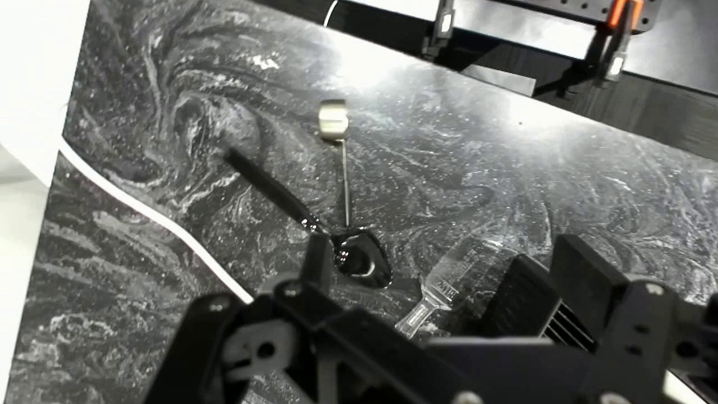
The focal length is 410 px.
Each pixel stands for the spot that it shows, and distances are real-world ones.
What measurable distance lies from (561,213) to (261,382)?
16.12 inches

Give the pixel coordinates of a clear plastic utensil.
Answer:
(441, 289)

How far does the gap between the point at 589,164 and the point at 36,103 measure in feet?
2.029

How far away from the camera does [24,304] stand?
0.494 m

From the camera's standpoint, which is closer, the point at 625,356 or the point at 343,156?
the point at 625,356

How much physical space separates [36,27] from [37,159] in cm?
14.5

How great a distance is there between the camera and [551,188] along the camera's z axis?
18.13 inches

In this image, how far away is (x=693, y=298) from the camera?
48.0cm

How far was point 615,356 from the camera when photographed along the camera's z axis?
81 millimetres

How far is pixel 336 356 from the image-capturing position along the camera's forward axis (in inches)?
3.57

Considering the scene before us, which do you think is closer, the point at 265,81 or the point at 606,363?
the point at 606,363

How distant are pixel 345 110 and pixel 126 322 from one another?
363 mm

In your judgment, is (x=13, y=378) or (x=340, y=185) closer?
(x=340, y=185)

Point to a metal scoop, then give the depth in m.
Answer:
(334, 120), 0.410 m

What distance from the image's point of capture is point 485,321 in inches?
18.67

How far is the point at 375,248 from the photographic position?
18.08 inches

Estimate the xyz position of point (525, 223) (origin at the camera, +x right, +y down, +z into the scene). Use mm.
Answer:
(186, 22, 467)

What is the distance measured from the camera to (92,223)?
1.554 ft

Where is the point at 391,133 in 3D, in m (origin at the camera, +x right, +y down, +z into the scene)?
(0.033, -0.078, 0.451)
